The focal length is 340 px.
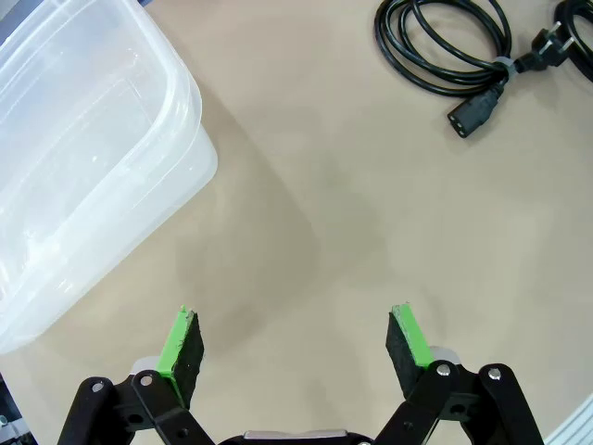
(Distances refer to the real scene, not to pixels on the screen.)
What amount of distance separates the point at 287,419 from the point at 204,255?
0.145 m

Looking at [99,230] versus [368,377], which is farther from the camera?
[368,377]

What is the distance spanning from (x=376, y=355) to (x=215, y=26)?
32.4cm

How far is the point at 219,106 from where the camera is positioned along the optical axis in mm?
267

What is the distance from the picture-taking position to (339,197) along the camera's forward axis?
0.247m

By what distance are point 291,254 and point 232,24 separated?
0.224 metres

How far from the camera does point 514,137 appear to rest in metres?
0.235

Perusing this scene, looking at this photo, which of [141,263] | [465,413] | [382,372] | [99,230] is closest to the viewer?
[465,413]

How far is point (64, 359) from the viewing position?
26.1 cm

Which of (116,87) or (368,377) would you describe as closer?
(368,377)

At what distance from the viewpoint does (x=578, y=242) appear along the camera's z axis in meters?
0.218

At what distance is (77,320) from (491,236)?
36.8 cm

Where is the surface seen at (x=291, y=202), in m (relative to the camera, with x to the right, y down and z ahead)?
(-0.003, -0.019, 0.251)

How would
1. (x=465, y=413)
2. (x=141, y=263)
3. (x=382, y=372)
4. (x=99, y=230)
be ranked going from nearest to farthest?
(x=465, y=413) → (x=99, y=230) → (x=382, y=372) → (x=141, y=263)

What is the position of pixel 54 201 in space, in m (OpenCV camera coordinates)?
(-0.236, -0.026, 0.269)

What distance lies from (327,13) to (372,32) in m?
0.046

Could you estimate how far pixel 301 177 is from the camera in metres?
0.252

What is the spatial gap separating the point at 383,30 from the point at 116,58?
0.814 ft

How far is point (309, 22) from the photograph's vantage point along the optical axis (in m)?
0.267

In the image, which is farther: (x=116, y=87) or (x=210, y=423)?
(x=116, y=87)

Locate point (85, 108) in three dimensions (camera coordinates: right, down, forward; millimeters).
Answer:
(-208, -119, 273)

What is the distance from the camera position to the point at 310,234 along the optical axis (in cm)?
24.7

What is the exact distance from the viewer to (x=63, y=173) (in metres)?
0.270
